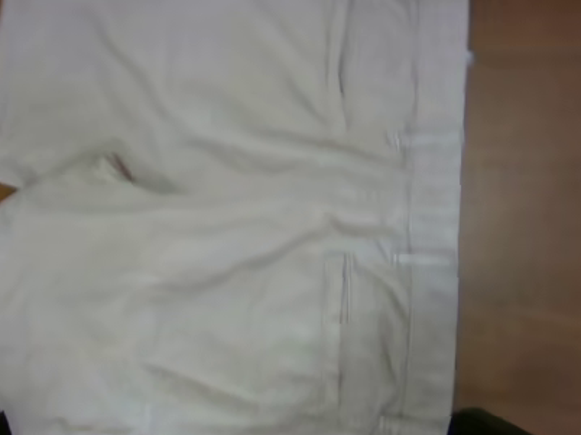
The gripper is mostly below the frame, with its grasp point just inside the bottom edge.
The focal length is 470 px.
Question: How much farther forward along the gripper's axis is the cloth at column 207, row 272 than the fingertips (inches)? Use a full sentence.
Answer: The approach depth from the fingertips to the cloth at column 207, row 272 is about 14.1 inches.

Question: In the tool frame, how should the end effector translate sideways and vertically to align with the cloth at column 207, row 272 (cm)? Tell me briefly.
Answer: It's 2.3 centimetres left and 14.0 centimetres down.

